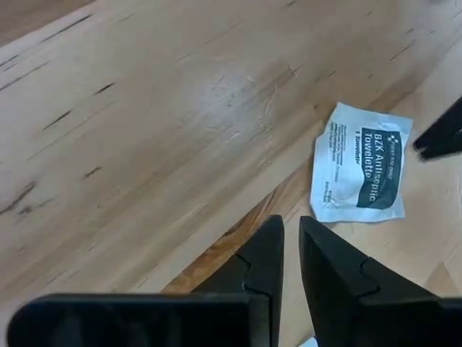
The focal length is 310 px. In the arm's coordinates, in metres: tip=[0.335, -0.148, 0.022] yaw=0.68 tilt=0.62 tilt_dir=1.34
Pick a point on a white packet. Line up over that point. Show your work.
White packet: at (360, 146)
Spot straight below the gripper: (267, 225)
Error right in the image ≈ 0.044 m
Error up in the image ≈ 0.032 m
Image right, in the arm's axes = (cos(yaw), sin(yaw)) = (cos(0.68), sin(0.68)) = (0.778, 0.629)
Image up, in the arm's axes = (-sin(yaw), cos(yaw)) = (-0.629, 0.778)
Move = error right · image right + error up · image up = 0.044 · (0.778, 0.629) + 0.032 · (-0.629, 0.778) = (0.014, 0.053) m
Target = tip + move = (0.335, -0.148) + (0.014, 0.053) = (0.349, -0.095) m
Length of the move = √(0.014² + 0.053²) = 0.055 m
Lined up to begin with (within 0.02 m)? 0.055 ≥ 0.02, so no
